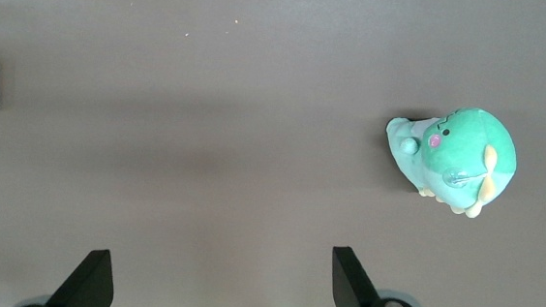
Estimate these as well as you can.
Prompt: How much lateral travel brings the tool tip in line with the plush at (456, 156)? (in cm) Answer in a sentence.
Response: Taken left-right from the claw, the plush at (456, 156) is located 25.9 cm right.

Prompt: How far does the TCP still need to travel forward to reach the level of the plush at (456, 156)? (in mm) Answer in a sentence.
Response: In the gripper's forward direction, the gap from the tips to the plush at (456, 156) measures 271 mm.

